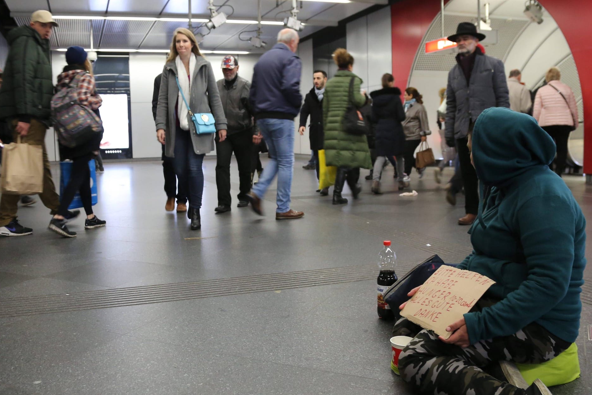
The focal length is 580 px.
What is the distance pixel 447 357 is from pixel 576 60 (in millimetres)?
9715

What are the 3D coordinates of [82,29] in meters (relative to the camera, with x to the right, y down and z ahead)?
(-6.76, -5.32, 18.42)

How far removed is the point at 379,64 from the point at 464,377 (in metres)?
15.5

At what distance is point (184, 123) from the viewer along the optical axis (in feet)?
18.9

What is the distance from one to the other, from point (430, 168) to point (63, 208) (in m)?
11.5

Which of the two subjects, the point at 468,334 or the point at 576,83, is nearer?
the point at 468,334

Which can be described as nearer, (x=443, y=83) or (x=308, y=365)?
(x=308, y=365)

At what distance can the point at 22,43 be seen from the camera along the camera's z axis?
5291 millimetres

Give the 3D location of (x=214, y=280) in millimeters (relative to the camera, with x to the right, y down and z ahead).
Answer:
(-544, 558, 3904)

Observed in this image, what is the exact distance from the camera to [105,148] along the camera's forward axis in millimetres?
22976

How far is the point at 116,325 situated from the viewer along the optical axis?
3.02 metres

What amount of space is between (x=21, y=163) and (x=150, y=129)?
726 inches

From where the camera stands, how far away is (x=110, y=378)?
236cm

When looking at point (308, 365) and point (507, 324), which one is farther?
point (308, 365)

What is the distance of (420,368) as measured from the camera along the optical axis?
210 cm

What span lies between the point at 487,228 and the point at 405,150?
27.8 feet

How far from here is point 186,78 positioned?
586cm

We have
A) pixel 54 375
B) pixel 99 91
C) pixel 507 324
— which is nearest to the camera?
pixel 507 324

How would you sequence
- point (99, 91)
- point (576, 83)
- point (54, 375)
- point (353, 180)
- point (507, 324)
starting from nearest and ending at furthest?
point (507, 324) → point (54, 375) → point (353, 180) → point (576, 83) → point (99, 91)

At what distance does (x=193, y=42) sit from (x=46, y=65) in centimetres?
140

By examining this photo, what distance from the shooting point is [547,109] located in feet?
31.8

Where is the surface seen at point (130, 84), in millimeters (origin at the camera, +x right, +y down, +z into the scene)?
(-6571, -4459, 23061)

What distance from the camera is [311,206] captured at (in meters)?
7.61
